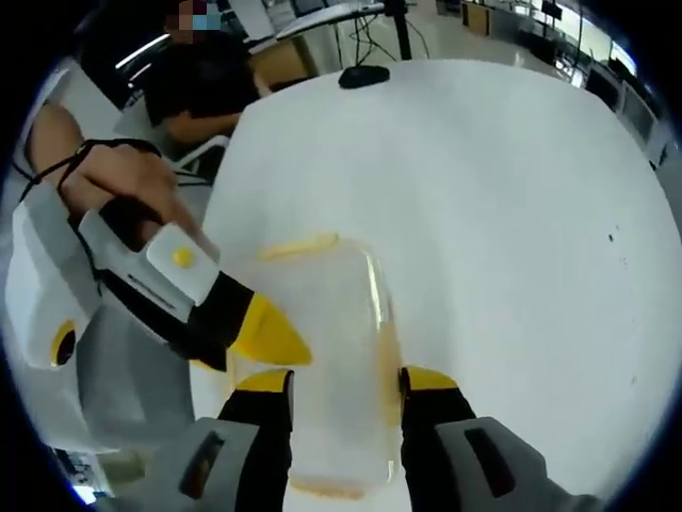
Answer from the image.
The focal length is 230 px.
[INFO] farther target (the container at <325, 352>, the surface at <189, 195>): The surface at <189, 195>.
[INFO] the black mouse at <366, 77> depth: 315 millimeters.
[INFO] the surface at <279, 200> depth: 273 millimeters.
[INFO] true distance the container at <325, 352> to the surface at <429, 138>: 283 millimeters.
